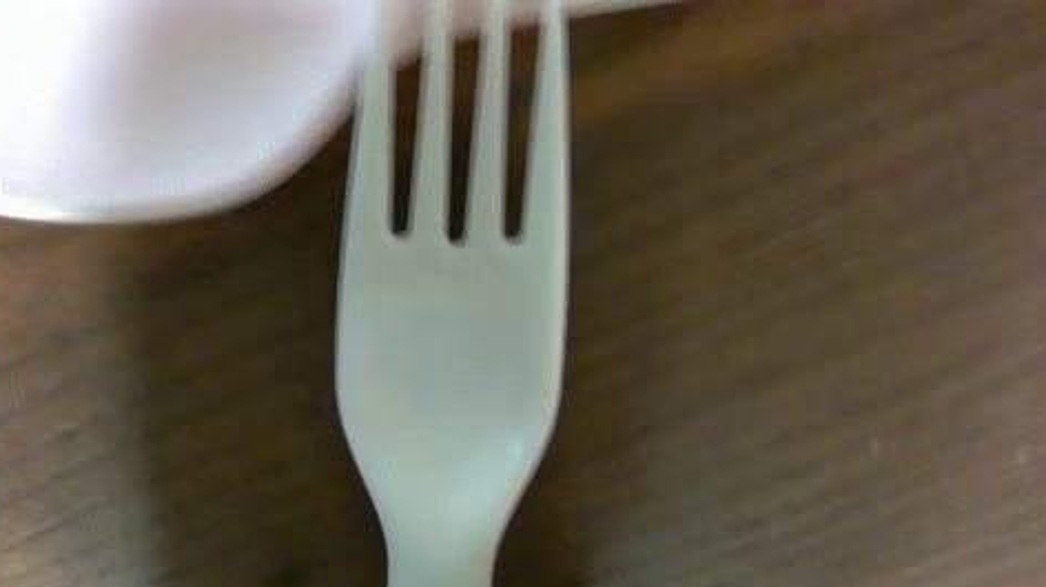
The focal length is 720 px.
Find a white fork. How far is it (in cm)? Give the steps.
Location: (450, 328)
Edges: (340, 398), (557, 398)
Size in the image = 557 − 340 = 217 px
Real size ≈ 2.5 cm
Distance from the camera = focal length × real size / size in the image = 720 × 2.5 / 217 = 8.3 cm
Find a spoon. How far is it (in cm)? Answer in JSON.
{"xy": [83, 111], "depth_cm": 8.2}
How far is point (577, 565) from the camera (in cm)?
9.5
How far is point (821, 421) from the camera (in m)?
0.090
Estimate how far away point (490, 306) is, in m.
0.082
